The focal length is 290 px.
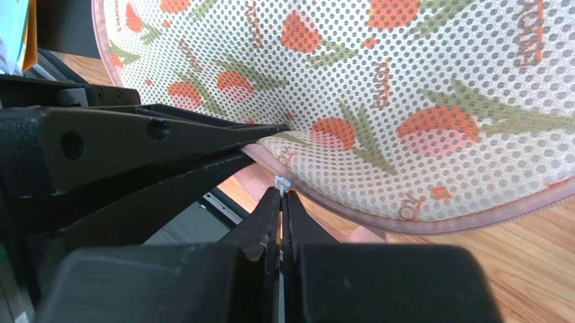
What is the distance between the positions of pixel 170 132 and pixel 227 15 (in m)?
0.08

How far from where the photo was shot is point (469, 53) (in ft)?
0.38

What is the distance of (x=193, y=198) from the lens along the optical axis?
120 mm

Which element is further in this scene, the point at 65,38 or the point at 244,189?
the point at 65,38

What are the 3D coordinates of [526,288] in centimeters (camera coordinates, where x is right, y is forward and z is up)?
(12.5, 14.8, -6.6)

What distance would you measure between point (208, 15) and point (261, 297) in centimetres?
15.1

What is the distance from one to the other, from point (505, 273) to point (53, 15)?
50.7 cm

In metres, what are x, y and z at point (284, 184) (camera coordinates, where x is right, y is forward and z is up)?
(0.000, 0.132, -0.011)

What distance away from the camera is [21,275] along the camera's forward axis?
7.2cm

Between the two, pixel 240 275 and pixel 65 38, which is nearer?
pixel 240 275

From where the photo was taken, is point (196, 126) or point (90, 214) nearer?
point (90, 214)

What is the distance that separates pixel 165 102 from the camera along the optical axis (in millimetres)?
181

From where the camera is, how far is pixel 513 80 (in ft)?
0.35

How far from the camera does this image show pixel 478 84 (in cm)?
11.4

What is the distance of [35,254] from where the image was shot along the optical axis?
0.242 feet

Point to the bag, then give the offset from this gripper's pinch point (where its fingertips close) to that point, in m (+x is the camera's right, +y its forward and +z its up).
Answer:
(405,101), offset (0.055, -0.020, 0.044)

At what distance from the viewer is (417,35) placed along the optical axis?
12.3 cm

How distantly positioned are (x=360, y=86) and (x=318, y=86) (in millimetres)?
22
